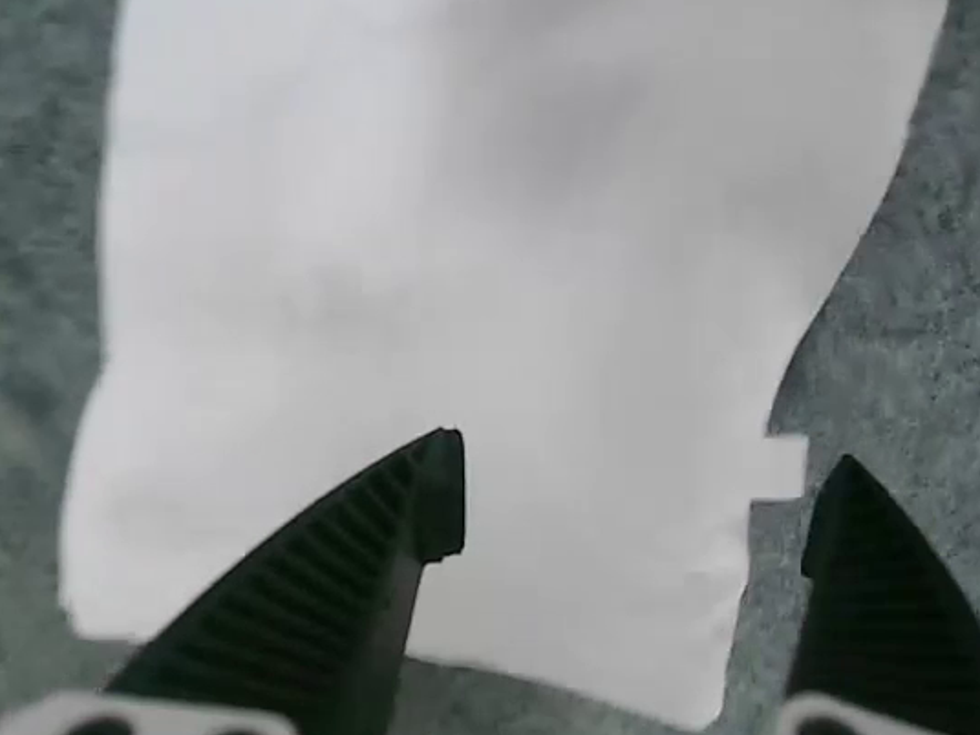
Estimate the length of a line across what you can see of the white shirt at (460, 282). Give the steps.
Actual size ≈ 15.3 cm
Opposite edges: (98, 228), (802, 334)
Size in the image = sqrt((802 - 98)^2 + (334 - 228)^2) = 712 px
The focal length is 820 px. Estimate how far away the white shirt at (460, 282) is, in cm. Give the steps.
Distance = focal length * actual size / size in the image = 820 * 15.3 / 712 = 17.6 cm
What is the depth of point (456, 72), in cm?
16.6
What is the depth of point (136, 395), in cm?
18.6
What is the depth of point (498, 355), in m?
0.18
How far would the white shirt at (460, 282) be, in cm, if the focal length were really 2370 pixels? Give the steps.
Distance = focal length * actual size / size in the image = 2370 * 15.3 / 712 = 50.9 cm
